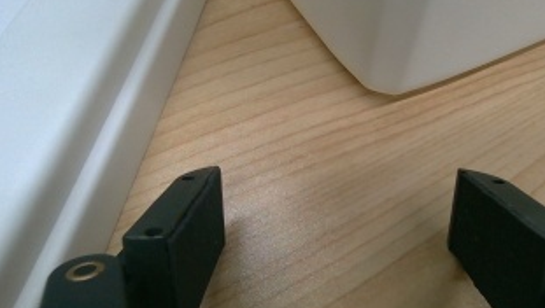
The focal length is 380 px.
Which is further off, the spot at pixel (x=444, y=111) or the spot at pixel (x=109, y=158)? The spot at pixel (x=444, y=111).
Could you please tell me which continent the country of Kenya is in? Kenya is in Africa.
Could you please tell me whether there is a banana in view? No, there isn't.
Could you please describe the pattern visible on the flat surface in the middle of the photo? Light wood grain
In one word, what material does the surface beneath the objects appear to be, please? Wood
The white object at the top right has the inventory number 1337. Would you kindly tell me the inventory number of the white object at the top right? 1337
